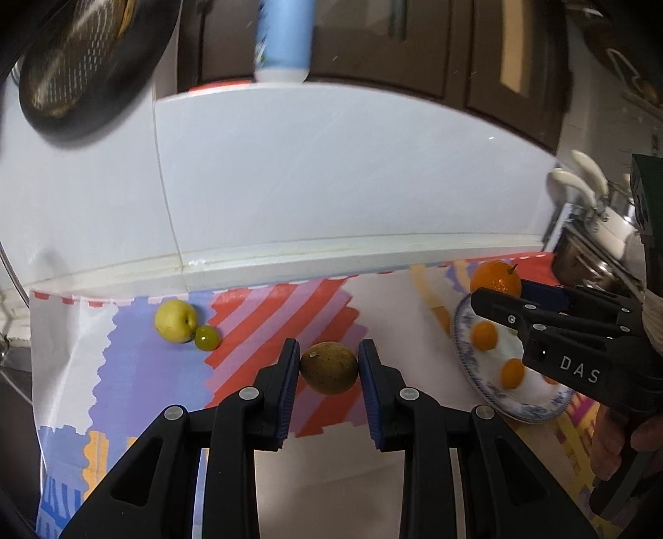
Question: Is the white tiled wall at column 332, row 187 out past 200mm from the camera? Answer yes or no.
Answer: yes

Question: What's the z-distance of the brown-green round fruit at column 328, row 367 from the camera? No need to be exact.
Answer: 109mm

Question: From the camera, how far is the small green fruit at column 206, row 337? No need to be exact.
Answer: 236mm

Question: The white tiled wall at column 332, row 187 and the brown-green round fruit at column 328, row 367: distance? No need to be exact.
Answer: 220mm

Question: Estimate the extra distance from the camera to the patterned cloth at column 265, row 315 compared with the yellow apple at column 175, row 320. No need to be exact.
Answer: 67mm

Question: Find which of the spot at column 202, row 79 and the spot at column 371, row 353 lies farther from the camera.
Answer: the spot at column 202, row 79

